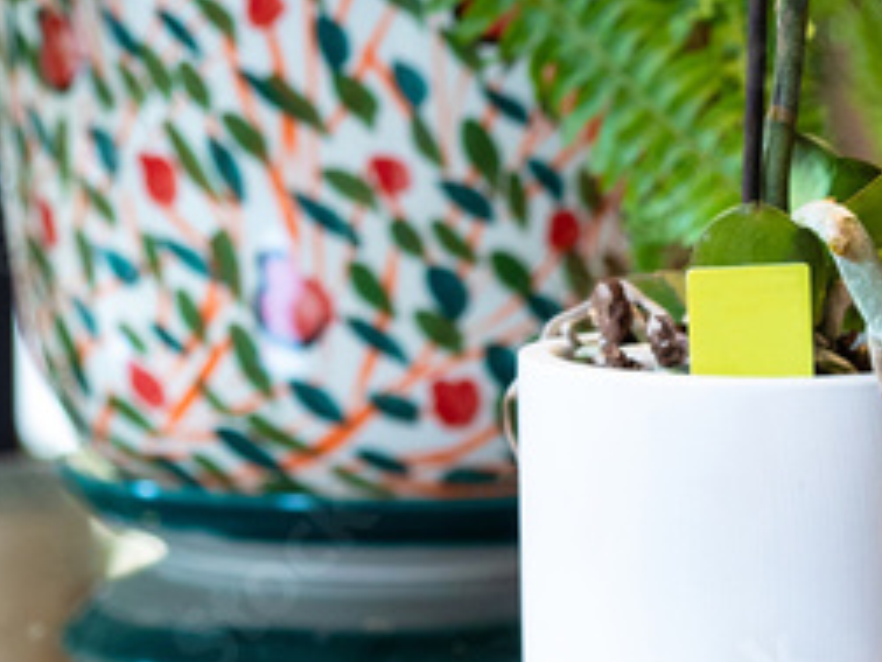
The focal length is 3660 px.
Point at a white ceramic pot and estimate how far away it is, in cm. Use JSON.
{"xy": [736, 593], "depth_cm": 62.3}
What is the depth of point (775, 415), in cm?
62.2
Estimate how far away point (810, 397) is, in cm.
62.3
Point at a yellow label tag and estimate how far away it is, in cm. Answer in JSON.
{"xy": [750, 320], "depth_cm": 62.4}
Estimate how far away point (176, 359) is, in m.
0.819
